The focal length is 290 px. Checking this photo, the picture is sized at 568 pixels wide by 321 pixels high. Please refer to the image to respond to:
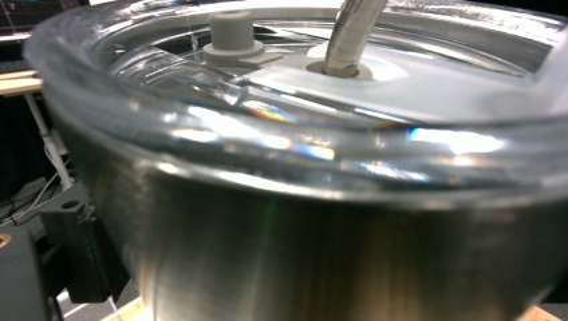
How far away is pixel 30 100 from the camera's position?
1.333 meters

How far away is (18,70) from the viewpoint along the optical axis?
118.5 centimetres

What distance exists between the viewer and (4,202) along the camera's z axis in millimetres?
1580

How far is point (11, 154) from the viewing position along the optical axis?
61.16 inches

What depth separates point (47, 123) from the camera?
4.666 feet

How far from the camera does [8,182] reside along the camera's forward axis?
5.197ft

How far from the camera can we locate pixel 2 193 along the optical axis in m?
1.568

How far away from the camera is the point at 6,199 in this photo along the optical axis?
1590mm

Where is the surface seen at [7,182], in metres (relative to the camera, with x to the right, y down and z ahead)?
(-1.514, 0.119, 1.580)

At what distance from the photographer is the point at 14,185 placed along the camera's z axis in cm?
160.9
